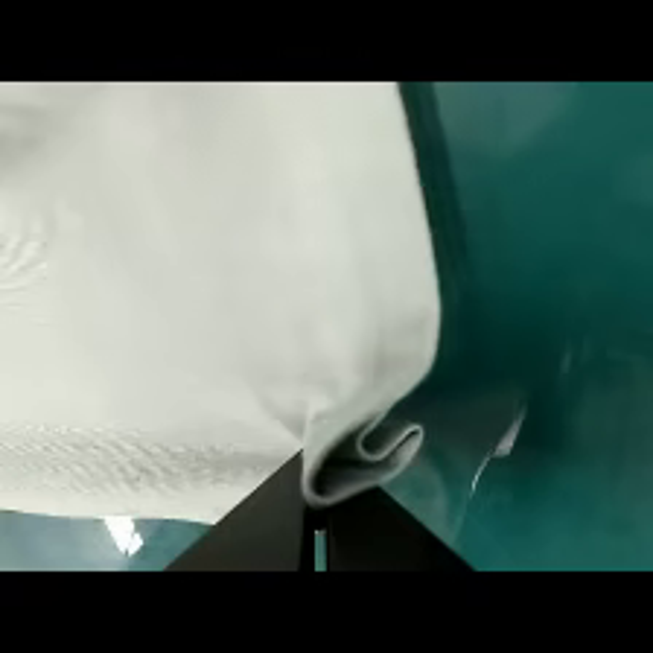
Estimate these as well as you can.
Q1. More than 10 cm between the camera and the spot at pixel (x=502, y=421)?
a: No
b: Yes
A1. b

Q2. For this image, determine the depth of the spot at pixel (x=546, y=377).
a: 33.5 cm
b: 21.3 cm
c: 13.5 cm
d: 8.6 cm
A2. c

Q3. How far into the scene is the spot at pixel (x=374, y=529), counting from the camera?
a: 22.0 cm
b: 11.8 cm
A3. b

